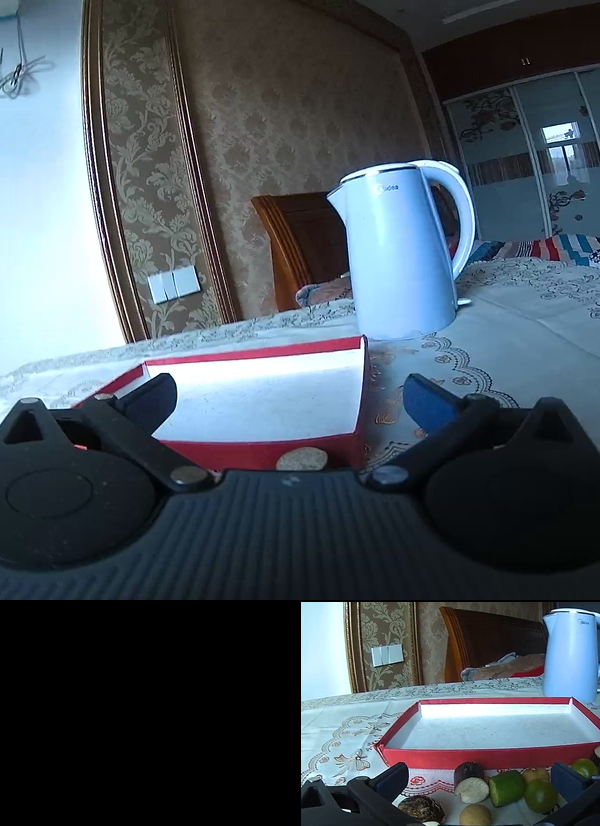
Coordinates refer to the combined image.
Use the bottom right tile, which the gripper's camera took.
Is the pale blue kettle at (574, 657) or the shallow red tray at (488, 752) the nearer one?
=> the shallow red tray
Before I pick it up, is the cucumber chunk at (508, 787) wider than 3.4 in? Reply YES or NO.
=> NO
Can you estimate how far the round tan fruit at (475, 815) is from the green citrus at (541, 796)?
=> 2.5 in
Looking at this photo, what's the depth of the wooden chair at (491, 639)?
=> 63.0 in
